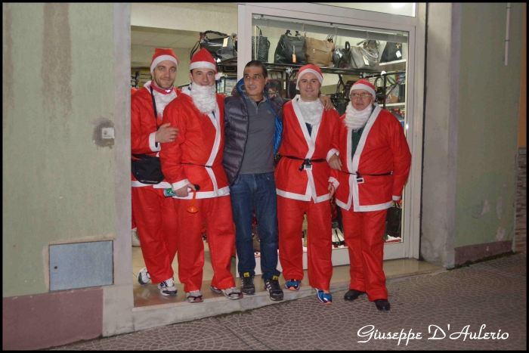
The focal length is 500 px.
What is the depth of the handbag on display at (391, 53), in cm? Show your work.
Opposite edges: (380, 57), (402, 57)
True size ≈ 22.5 cm
Size in the image = 402 - 380 = 22 px
Depth = focal length * true size / size in the image = 500 * 22.5 / 22 = 511.4 cm
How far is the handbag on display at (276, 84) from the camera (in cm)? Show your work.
Opposite edges: (275, 72), (276, 95)
True size ≈ 23.5 cm
Size in the image = sqrt((276 - 275)^2 + (95 - 72)^2) = 23 px
Depth = focal length * true size / size in the image = 500 * 23.5 / 23 = 510.9 cm
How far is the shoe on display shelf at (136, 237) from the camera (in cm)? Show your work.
Opposite edges: (135, 227), (136, 246)
True size ≈ 23.0 cm
Size in the image = sqrt((136 - 135)^2 + (246 - 227)^2) = 19 px
Depth = focal length * true size / size in the image = 500 * 23.0 / 19 = 605.3 cm
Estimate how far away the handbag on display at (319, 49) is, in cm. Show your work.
Opposite edges: (319, 39), (319, 66)
True size ≈ 27.5 cm
Size in the image = 66 - 39 = 27 px
Depth = focal length * true size / size in the image = 500 * 27.5 / 27 = 509.3 cm
